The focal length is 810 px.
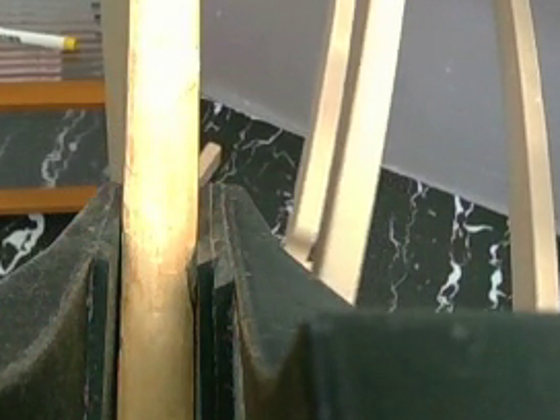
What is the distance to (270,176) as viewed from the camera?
0.71 m

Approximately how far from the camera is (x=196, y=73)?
12.0 centimetres

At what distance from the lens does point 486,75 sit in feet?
2.03

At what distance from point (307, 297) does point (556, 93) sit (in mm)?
566

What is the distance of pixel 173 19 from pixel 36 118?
2.034 feet

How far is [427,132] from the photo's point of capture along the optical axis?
0.69 metres

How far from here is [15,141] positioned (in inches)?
27.11

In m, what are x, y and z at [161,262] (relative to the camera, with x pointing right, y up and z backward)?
(-0.017, -0.007, -0.115)

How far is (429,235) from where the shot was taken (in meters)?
0.70

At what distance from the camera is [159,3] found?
0.390 ft

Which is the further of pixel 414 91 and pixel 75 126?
pixel 75 126

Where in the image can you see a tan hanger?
(161,17)

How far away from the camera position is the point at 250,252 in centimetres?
10.5

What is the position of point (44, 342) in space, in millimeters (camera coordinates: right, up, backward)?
(-21, -12, -71)

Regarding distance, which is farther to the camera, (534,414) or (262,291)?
(262,291)

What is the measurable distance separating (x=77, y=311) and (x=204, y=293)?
0.03 meters

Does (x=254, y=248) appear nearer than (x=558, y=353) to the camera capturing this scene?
No

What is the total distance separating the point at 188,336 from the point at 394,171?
2.046 ft
